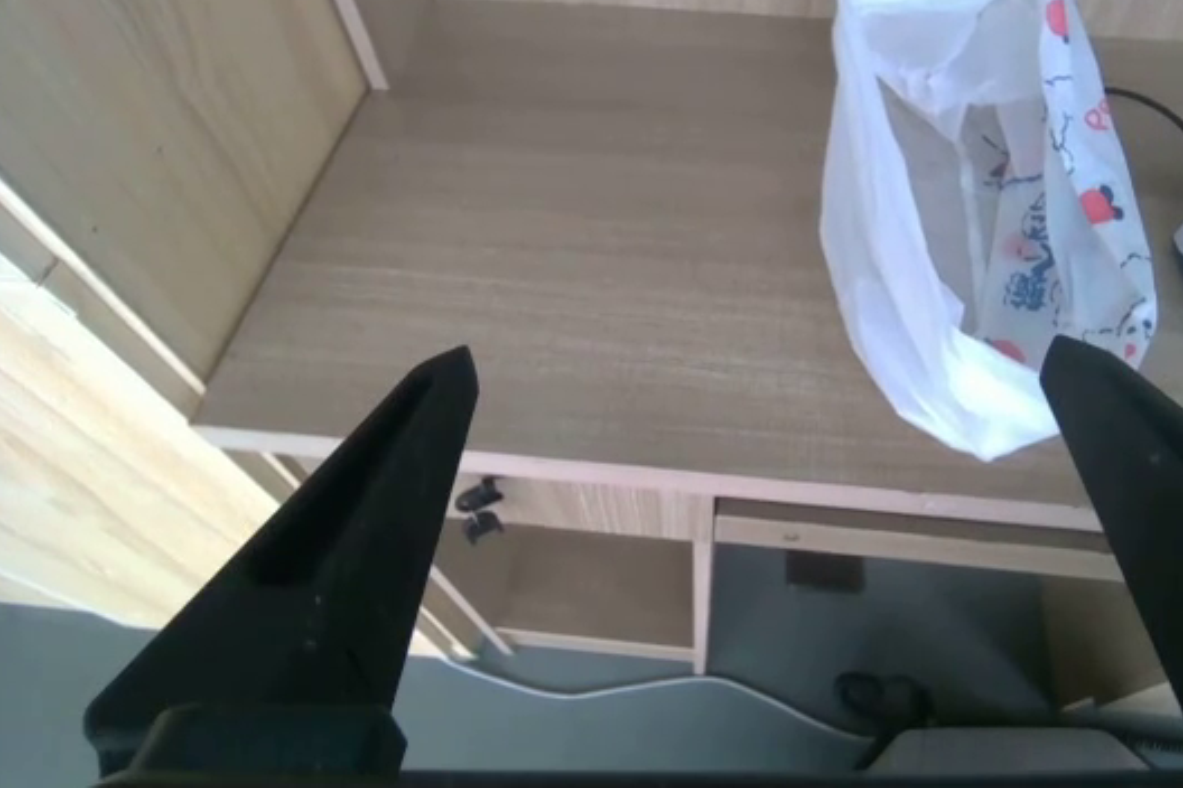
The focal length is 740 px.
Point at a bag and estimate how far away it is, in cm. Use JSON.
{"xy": [984, 207], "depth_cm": 54.1}
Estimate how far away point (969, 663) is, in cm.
107.0
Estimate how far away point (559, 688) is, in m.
1.049
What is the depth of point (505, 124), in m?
0.595
